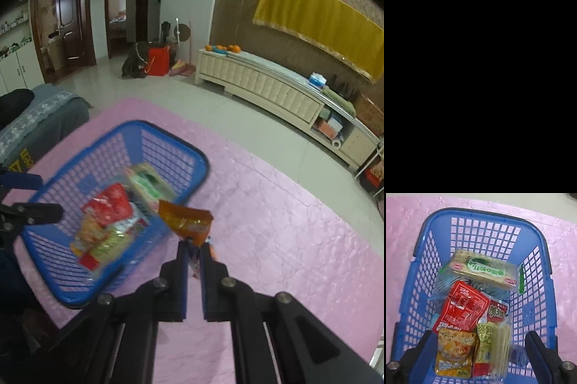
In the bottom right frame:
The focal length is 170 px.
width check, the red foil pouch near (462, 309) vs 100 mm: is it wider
no
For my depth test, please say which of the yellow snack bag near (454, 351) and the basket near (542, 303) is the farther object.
the yellow snack bag
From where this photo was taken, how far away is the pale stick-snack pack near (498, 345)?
~231 mm
